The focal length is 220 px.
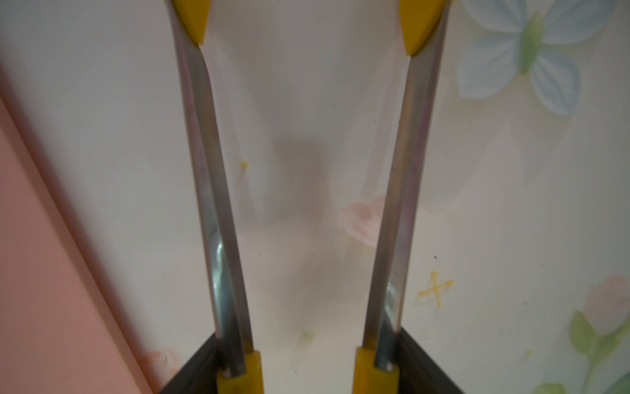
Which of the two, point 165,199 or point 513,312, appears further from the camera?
point 513,312

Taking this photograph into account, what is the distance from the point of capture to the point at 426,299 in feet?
0.50

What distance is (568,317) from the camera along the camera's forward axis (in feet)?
0.54

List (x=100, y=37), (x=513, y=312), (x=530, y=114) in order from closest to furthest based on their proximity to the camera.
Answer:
1. (x=100, y=37)
2. (x=530, y=114)
3. (x=513, y=312)

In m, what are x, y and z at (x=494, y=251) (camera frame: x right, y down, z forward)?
(0.128, 0.029, 0.151)

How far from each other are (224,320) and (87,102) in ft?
0.44

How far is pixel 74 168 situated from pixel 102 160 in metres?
0.02

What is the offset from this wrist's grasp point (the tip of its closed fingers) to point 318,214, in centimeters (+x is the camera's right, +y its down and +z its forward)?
(0.5, -4.6, 4.2)

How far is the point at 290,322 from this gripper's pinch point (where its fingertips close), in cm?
5.8

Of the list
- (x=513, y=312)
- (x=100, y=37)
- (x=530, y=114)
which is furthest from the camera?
(x=513, y=312)

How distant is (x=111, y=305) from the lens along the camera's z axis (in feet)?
0.45

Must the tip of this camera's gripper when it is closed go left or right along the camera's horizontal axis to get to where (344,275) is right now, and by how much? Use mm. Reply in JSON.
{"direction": "right", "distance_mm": 22}

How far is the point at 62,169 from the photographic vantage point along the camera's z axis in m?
0.12

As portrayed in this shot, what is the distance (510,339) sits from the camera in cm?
16.3

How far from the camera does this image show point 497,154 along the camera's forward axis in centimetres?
14.1

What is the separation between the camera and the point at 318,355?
0.500 feet

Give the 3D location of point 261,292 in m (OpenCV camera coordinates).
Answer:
(-0.031, 0.052, 0.142)

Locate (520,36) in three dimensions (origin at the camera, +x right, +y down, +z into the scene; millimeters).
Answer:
(125, -94, 130)

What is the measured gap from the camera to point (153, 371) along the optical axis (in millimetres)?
144

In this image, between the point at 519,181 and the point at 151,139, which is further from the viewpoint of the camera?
the point at 519,181

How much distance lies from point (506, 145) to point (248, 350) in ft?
0.59

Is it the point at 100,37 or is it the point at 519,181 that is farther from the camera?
the point at 519,181

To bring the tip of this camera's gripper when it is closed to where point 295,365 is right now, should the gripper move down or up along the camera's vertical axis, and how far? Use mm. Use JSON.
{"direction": "down", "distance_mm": 52}

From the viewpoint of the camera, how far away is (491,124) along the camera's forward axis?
0.14 metres

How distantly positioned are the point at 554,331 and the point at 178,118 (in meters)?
0.29

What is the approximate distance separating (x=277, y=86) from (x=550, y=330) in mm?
252
